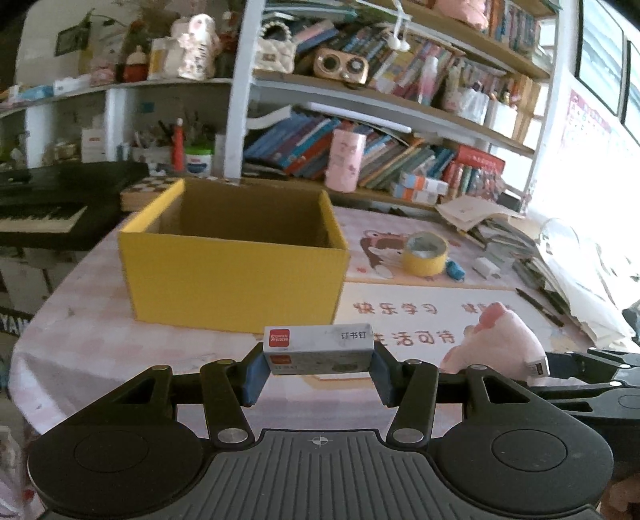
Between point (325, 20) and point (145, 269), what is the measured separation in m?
0.73

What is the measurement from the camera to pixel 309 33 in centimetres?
57.0

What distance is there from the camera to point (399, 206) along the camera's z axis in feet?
2.77

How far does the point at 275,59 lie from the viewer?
0.57 m

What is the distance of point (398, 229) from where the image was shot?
705 millimetres

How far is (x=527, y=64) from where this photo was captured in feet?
1.90

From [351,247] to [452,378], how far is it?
19.21 inches

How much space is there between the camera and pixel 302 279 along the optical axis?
0.29 metres

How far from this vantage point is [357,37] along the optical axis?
0.60 meters

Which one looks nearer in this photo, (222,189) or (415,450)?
(415,450)

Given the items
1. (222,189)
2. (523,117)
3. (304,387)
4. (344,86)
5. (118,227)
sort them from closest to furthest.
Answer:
(304,387)
(222,189)
(118,227)
(344,86)
(523,117)

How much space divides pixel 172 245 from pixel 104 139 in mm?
738

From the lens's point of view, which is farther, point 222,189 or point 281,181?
point 281,181

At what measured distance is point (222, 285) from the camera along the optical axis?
0.28 metres

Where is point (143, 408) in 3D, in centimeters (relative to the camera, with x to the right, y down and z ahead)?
(-4.8, 3.5, 6.4)

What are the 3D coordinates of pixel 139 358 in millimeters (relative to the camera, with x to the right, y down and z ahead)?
(-188, 85, 258)

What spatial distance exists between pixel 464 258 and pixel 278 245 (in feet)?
1.70

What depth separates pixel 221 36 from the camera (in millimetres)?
551

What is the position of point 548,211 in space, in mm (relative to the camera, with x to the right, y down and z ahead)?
(1172, -333, 1197)

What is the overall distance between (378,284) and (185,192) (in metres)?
0.34

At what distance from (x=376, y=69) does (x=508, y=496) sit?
873mm

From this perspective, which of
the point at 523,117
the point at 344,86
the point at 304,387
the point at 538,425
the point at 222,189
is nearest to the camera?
the point at 538,425

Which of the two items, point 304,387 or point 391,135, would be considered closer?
point 304,387
